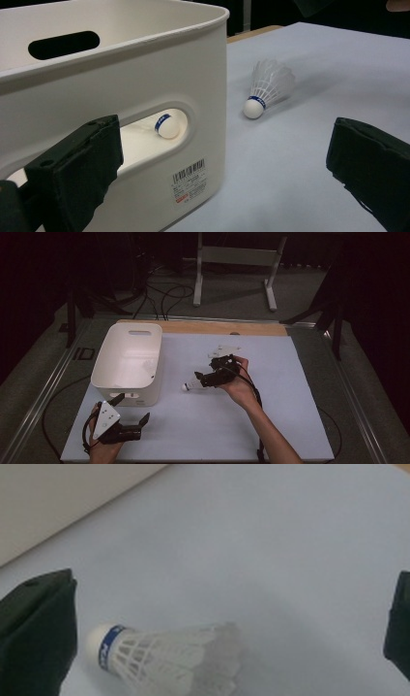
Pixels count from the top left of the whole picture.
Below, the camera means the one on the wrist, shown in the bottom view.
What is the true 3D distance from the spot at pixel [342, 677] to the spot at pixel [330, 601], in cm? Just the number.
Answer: 4.9
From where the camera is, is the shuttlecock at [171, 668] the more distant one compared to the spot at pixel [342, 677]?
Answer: no
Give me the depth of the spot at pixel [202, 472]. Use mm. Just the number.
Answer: 310
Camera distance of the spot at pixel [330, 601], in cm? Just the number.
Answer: 25.3
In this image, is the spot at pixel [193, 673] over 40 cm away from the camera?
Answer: no
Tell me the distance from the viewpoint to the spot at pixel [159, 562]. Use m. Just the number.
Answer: 0.262
